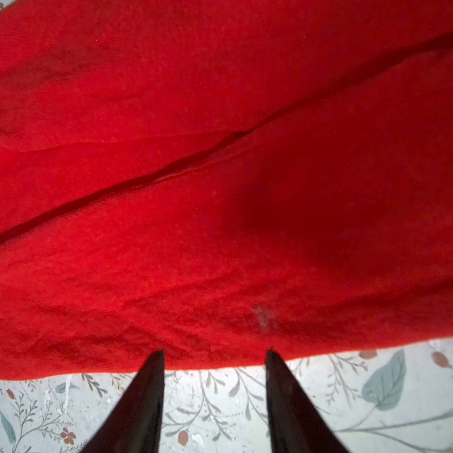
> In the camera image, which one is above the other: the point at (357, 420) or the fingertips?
In the camera image, the fingertips are above the point at (357, 420).
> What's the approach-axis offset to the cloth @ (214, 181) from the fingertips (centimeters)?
Around 7.0 centimetres to go.
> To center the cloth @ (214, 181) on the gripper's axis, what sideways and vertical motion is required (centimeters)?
Translate 0.1 centimetres to the right and 4.3 centimetres up.
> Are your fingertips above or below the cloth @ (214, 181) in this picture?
The fingertips appear below the cloth @ (214, 181) in the picture.
